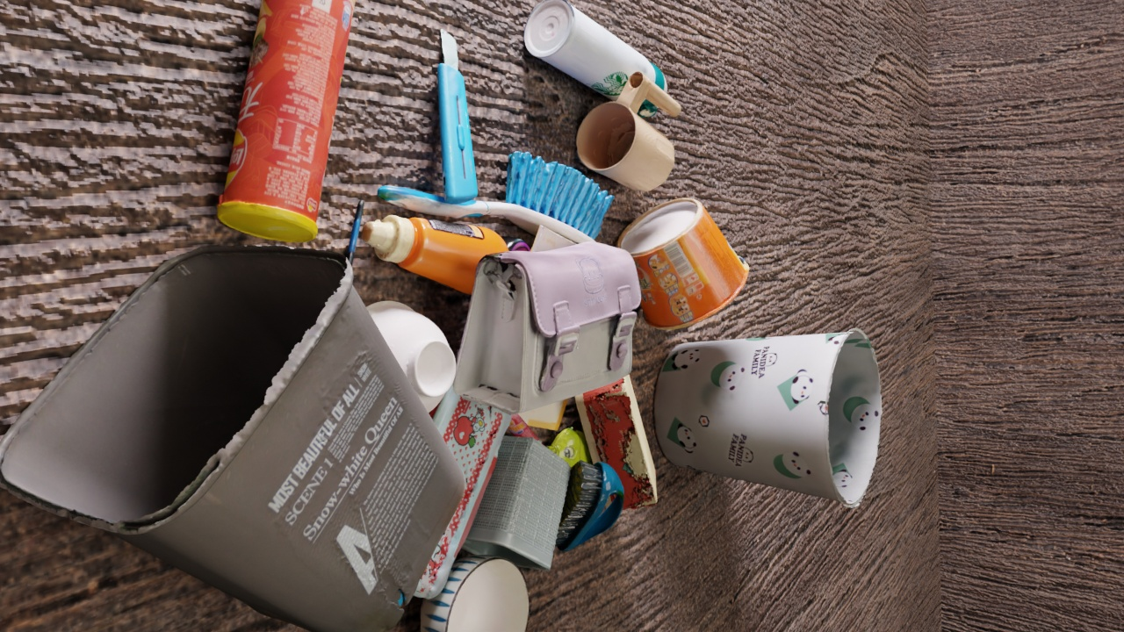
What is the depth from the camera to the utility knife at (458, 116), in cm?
76.5
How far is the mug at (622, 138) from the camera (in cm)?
97.9
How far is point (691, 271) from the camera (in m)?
0.973
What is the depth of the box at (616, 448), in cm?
95.6
